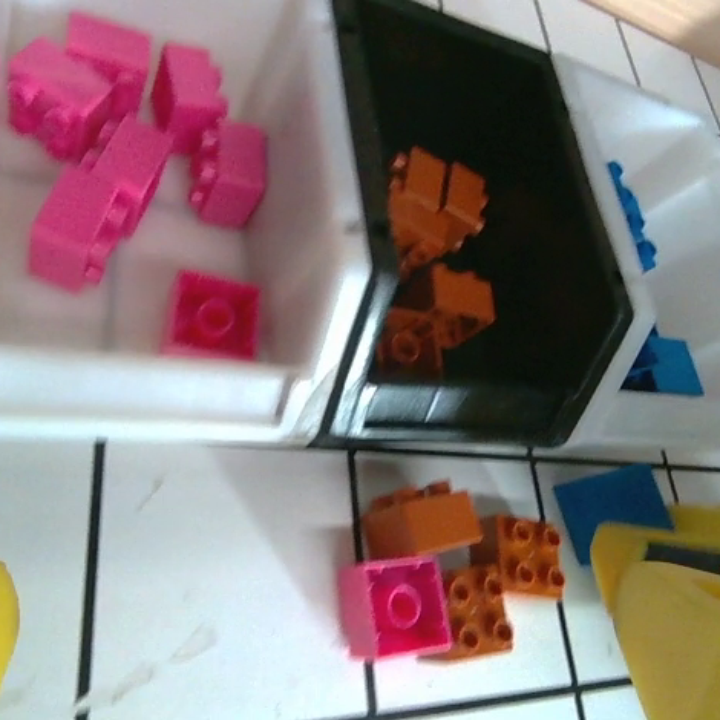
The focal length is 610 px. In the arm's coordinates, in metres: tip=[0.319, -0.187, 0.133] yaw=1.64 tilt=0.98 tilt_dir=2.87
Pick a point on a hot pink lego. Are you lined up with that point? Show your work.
Hot pink lego: pixel (391, 601)
Going straight down, the gripper lands at: (140, 623)
Offset right in the image ≈ 0.081 m
Offset up in the image ≈ 0.007 m
Image right, in the arm's axes = (cos(yaw), sin(yaw)) = (cos(1.64), sin(1.64)) = (-0.069, 0.998)
Image up, in the arm's axes = (-sin(yaw), cos(yaw)) = (-0.998, -0.069)
Move = offset right × image right + offset up × image up = 0.081 × (-0.069, 0.998) + 0.007 × (-0.998, -0.069) = (-0.013, 0.080) m
Goal = tip + move = (0.319, -0.187) + (-0.013, 0.080) = (0.306, -0.107) m
Distance to move = √((-0.013)² + 0.080²) = 0.081 m
Lined up (within 0.02 m)? 0.081 ≥ 0.02, so no
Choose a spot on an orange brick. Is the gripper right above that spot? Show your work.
Orange brick: pixel (411, 521)
Going straight down, the gripper lands at: (140, 623)
Offset right in the image ≈ 0.085 m
Offset up in the image ≈ 0.034 m
Image right, in the arm's axes = (cos(yaw), sin(yaw)) = (cos(1.64), sin(1.64)) = (-0.069, 0.998)
Image up, in the arm's axes = (-sin(yaw), cos(yaw)) = (-0.998, -0.069)
Move = offset right × image right + offset up × image up = 0.085 × (-0.069, 0.998) + 0.034 × (-0.998, -0.069) = (-0.040, 0.082) m
Goal = tip + move = (0.319, -0.187) + (-0.040, 0.082) = (0.279, -0.105) m
Distance to move = √((-0.040)² + 0.082²) = 0.091 m
Lined up (within 0.02 m)? 0.091 ≥ 0.02, so no
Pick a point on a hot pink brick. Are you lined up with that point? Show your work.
Hot pink brick: pixel (232, 160)
Going straight down, the gripper lands at: (140, 623)
Offset right in the image ≈ 0.009 m
Offset up in the image ≈ 0.169 m
Image right, in the arm's axes = (cos(yaw), sin(yaw)) = (cos(1.64), sin(1.64)) = (-0.069, 0.998)
Image up, in the arm's axes = (-sin(yaw), cos(yaw)) = (-0.998, -0.069)
Move = offset right × image right + offset up × image up = 0.009 × (-0.069, 0.998) + 0.169 × (-0.998, -0.069) = (-0.169, -0.003) m
Goal = tip + move = (0.319, -0.187) + (-0.169, -0.003) = (0.150, -0.190) m
Distance to move = √((-0.169)² + (-0.003)²) = 0.169 m
Lined up (within 0.02 m)? 0.169 ≥ 0.02, so no
